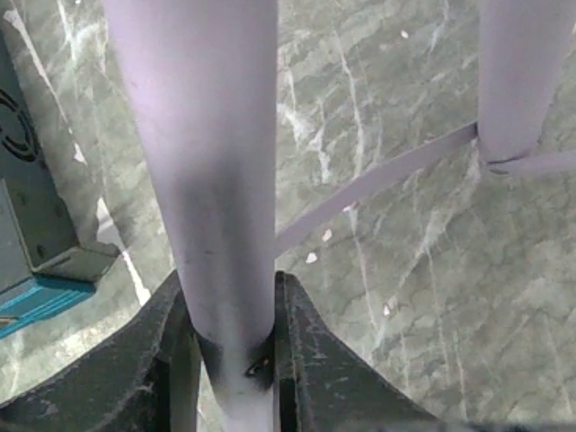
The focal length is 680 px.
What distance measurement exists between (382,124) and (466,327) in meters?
0.09

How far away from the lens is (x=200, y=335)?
0.11 m

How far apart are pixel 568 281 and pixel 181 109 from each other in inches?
8.51

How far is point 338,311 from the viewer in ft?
0.86

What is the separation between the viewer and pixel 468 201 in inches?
10.14

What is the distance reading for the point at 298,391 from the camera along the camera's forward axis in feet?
0.28

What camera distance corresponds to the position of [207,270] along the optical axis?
8.8cm

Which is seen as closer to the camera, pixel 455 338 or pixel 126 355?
pixel 126 355

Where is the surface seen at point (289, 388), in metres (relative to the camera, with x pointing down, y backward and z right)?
(0.022, -0.088, 0.000)

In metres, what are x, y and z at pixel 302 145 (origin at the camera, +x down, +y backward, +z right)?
(-0.029, -0.278, 0.006)

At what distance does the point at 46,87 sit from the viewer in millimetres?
314

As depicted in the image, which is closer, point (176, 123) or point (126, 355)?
point (176, 123)

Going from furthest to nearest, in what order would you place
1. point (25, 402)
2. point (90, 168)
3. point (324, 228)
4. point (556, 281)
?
point (90, 168) → point (324, 228) → point (556, 281) → point (25, 402)

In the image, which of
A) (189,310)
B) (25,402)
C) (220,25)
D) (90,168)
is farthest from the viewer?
(90,168)

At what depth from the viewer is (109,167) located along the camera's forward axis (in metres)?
0.30

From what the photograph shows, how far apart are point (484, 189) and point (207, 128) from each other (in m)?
0.21

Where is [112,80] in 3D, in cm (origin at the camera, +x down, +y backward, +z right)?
(-6.2, -30.6, -8.0)

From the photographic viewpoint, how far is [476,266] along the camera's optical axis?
253mm

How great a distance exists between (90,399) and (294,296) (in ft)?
0.17

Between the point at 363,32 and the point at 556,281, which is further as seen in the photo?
the point at 363,32

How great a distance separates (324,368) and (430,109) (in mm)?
194

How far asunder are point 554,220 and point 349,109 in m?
0.09

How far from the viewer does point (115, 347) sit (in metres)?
0.10
